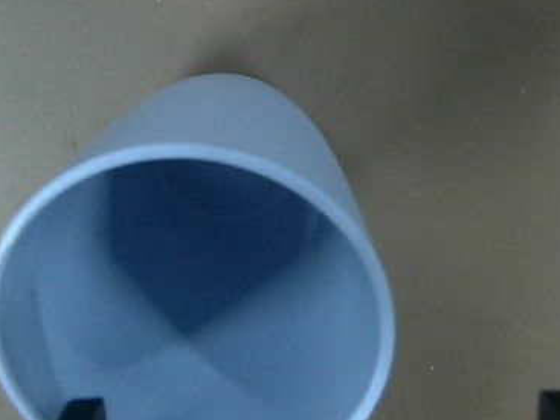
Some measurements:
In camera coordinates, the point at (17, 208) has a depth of 24 centimetres.
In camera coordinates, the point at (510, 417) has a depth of 27 centimetres.
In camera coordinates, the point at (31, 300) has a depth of 15 centimetres.
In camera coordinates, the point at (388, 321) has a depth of 13 centimetres.
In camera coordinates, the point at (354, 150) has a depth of 23 centimetres.
